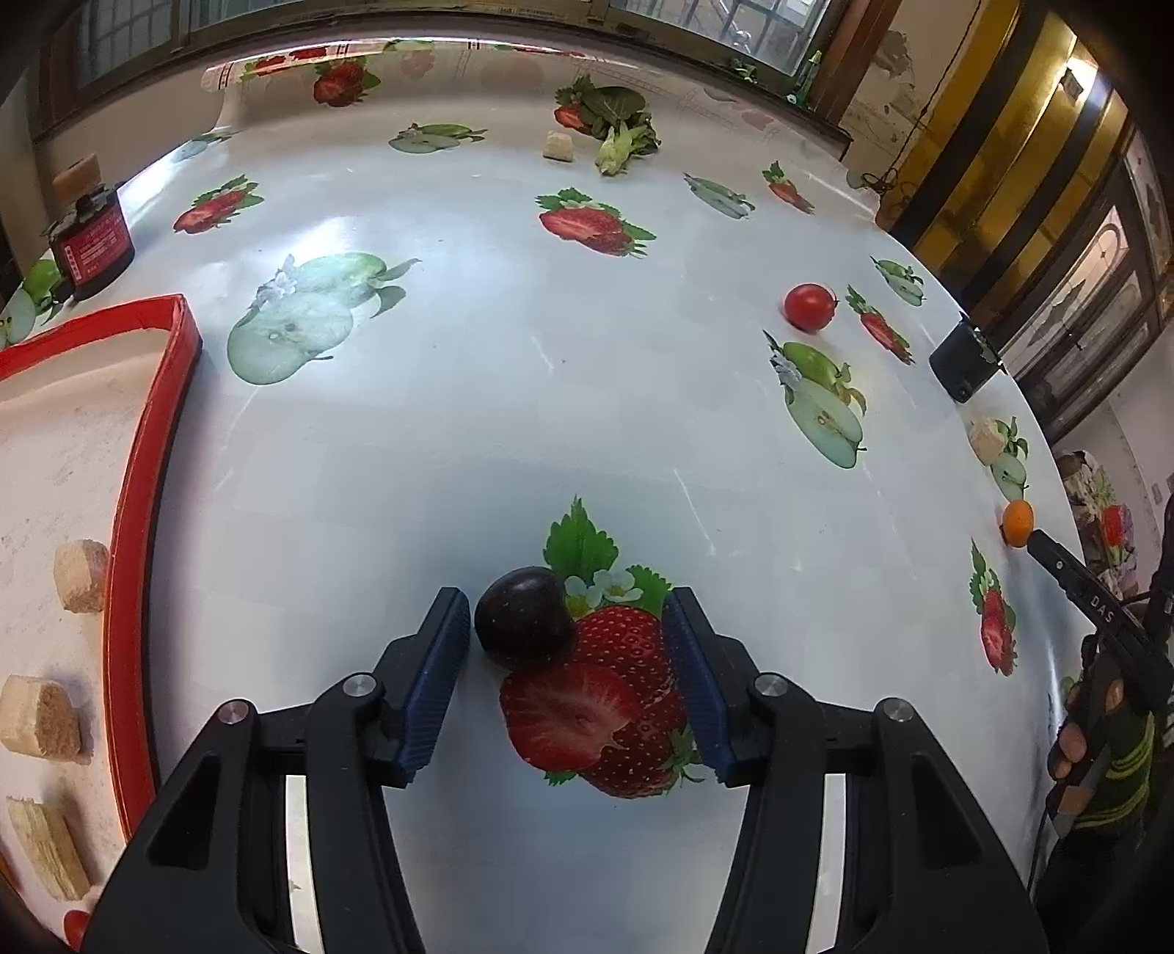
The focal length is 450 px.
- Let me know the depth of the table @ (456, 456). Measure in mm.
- That's 150 millimetres.
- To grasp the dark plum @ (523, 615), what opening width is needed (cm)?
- I'd put it at 2.5 centimetres.
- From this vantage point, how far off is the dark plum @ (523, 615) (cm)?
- I'd say 10.9 centimetres.
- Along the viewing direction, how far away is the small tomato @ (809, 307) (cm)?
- 23.7 centimetres from the camera.
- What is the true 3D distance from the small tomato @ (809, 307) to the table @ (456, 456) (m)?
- Best guess: 0.232 metres.
